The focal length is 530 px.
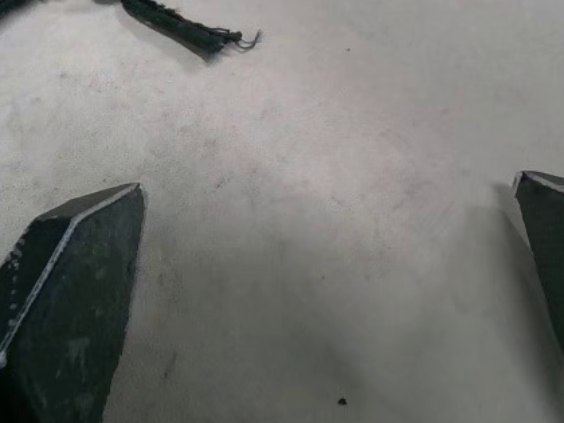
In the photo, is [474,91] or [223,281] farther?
[474,91]

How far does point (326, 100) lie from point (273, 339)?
5.6 cm

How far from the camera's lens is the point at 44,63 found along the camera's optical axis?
5.00 inches

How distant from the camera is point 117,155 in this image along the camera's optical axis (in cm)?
11.3

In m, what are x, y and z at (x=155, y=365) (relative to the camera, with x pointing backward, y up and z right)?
(-0.091, -0.026, -0.021)

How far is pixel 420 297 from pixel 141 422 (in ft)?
0.168

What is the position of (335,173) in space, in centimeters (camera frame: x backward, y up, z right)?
(-11.1, 0.8, 1.1)

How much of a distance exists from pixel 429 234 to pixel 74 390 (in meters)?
0.067

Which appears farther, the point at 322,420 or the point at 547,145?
the point at 547,145

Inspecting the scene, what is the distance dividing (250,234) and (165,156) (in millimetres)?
27

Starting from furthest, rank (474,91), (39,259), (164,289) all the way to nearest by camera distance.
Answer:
(474,91), (164,289), (39,259)

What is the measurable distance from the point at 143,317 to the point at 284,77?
6.3 centimetres

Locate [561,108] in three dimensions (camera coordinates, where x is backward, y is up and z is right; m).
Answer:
(-0.119, 0.023, 0.064)

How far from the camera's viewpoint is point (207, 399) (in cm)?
8.8

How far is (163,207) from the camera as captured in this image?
0.352 feet

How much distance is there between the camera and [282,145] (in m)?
0.114

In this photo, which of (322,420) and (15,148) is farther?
(15,148)

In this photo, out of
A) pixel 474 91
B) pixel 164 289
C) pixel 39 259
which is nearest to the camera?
pixel 39 259

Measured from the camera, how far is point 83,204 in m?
0.081

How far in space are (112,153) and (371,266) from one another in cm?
5.9

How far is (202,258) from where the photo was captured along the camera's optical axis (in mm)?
101

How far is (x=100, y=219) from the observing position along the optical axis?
0.079 metres

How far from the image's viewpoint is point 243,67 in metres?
0.126
